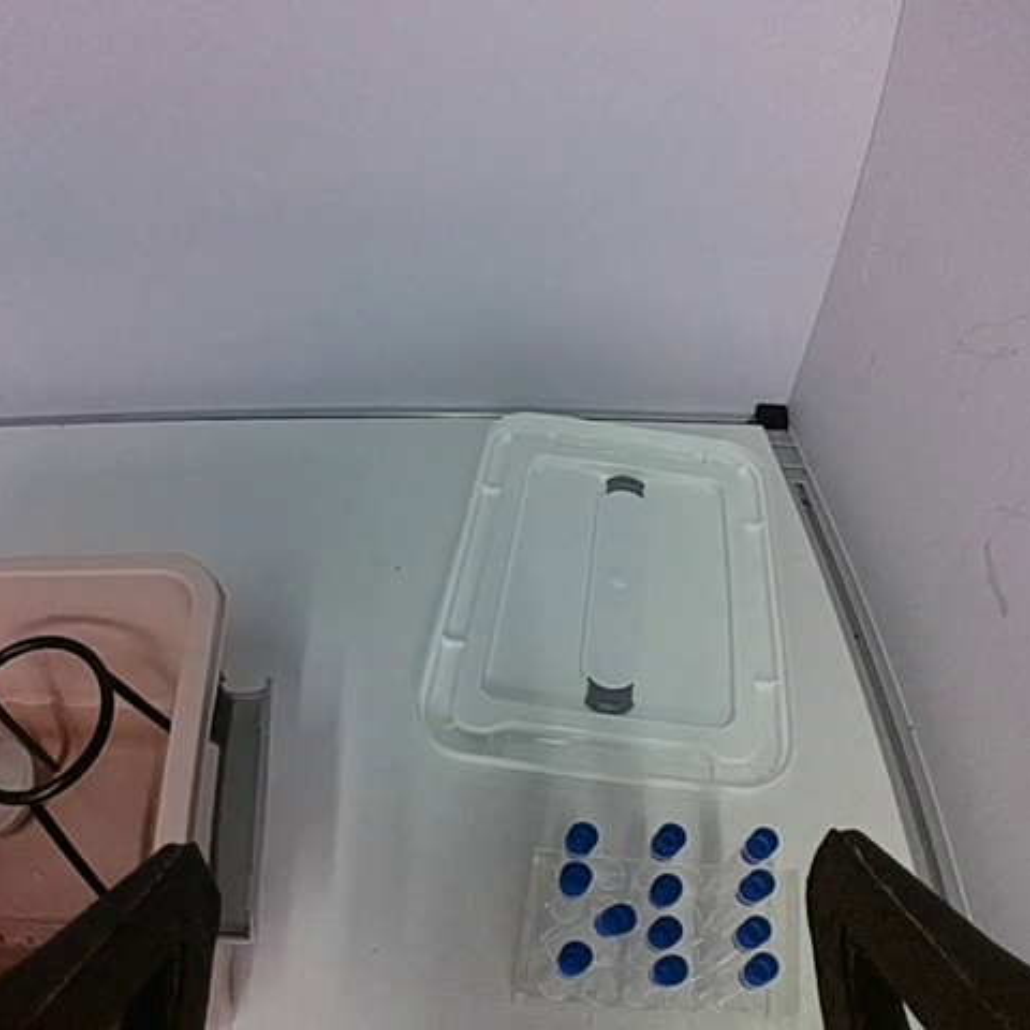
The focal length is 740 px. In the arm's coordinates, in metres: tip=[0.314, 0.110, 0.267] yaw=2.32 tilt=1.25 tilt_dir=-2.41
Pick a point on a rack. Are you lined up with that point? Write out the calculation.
Rack: at (711, 938)
Spot straight below the gripper: below the image
Gap right in the image ≈ 0.112 m
Gap up in the image ≈ 0.047 m
Image right, in the arm's axes = (cos(yaw), sin(yaw)) = (cos(2.32), sin(2.32)) = (-0.681, 0.732)
Image up, in the arm's axes = (-sin(yaw), cos(yaw)) = (-0.732, -0.681)
Move = gap right * image right + gap up * image up = 0.112 * (-0.681, 0.732) + 0.047 * (-0.732, -0.681) = (-0.111, 0.050) m
New position = tip + move = (0.314, 0.110) + (-0.111, 0.050) = (0.203, 0.160) m
Distance to move = sqrt((-0.111)^2 + 0.050^2) = 0.122 m
Lined up (within 0.02 m)? 0.122 >= 0.02, so no
